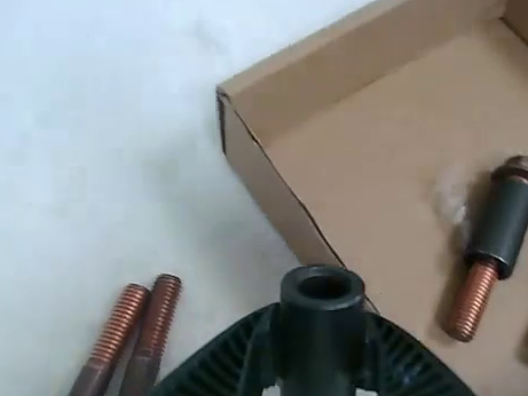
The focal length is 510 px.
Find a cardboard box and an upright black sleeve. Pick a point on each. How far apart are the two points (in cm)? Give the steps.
Cardboard box: at (301, 92), depth ≈ 21.4 cm
Upright black sleeve: at (320, 342), depth ≈ 11.9 cm
Difference across the image ≈ 8.6 cm
Depth difference = 21.4 - 11.9 = 9.5 cm
Distance = sqrt(difference across the image^2 + depth difference^2) = sqrt(8.6^2 + 9.5^2) = 12.8 cm
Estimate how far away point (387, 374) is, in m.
0.103
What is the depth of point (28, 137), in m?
0.202
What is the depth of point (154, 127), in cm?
21.0
